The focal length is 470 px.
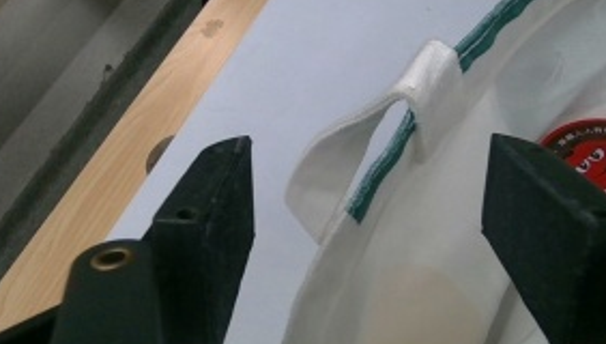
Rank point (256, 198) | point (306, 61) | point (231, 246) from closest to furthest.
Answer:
point (231, 246) < point (256, 198) < point (306, 61)

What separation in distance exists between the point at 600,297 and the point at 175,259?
66 mm

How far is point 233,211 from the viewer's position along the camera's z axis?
0.290 ft

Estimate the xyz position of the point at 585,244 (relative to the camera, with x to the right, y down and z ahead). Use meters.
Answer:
(0.042, 0.011, 0.068)

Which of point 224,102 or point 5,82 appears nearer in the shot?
point 224,102

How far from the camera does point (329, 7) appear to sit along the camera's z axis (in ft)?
1.382

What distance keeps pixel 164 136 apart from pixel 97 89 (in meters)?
1.126

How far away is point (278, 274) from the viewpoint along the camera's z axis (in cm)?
32.1

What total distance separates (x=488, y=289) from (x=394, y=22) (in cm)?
24.0

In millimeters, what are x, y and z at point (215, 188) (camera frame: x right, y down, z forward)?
(-15, 3, 83)

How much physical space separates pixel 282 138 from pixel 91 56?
4.485 ft

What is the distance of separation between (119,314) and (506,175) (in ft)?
0.241

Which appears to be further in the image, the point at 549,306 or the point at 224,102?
the point at 224,102

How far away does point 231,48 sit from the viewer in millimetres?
468

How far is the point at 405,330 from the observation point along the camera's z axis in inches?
9.19

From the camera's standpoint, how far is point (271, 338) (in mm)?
304

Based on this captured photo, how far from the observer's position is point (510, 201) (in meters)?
0.090

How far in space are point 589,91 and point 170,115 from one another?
0.353 metres

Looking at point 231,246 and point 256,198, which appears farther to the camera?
point 256,198

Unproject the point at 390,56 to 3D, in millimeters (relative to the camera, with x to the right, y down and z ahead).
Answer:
(71, -94, 375)

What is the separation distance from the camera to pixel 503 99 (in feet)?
0.712

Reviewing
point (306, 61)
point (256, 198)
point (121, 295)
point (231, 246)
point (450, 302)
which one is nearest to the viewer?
point (121, 295)

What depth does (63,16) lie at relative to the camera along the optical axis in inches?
65.64
